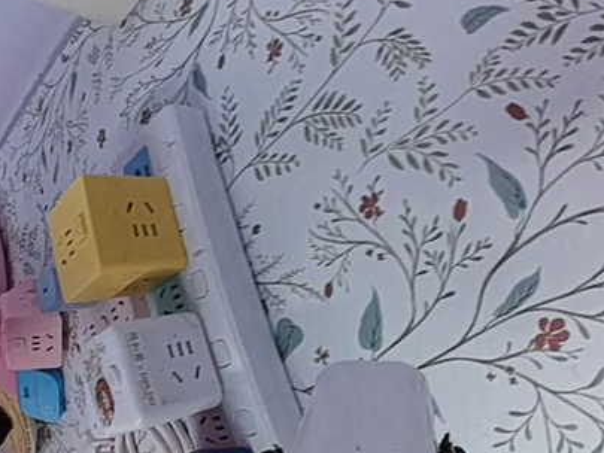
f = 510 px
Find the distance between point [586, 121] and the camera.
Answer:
18.1cm
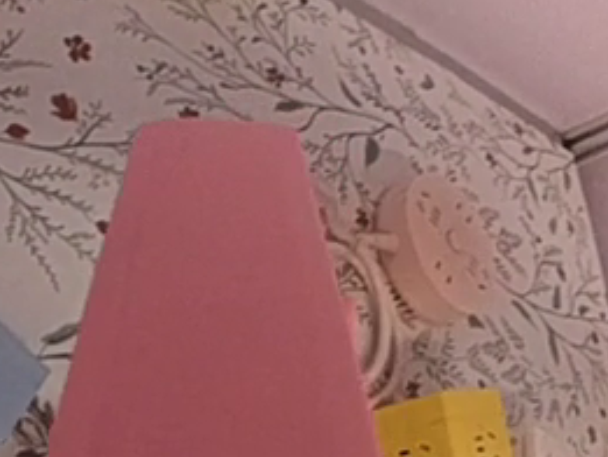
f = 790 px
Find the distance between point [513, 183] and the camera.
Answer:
70.5cm
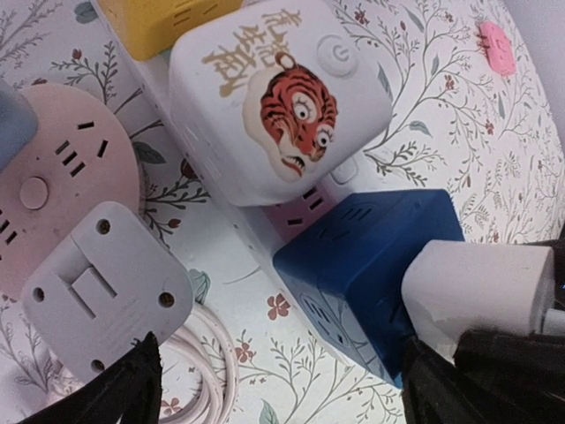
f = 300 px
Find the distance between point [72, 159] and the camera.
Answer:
10.7cm
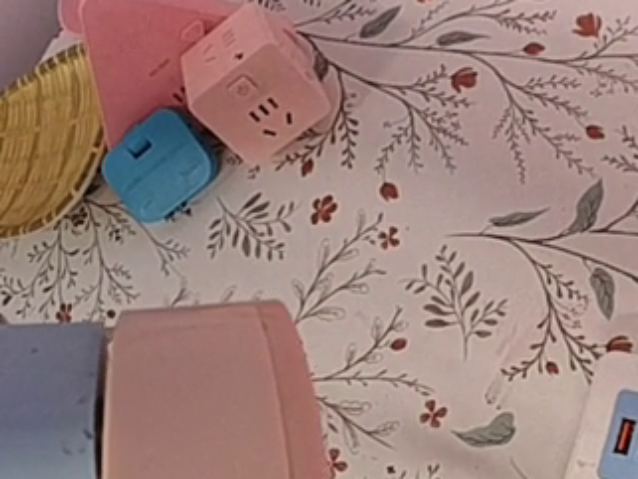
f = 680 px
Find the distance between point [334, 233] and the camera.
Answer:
36.1cm
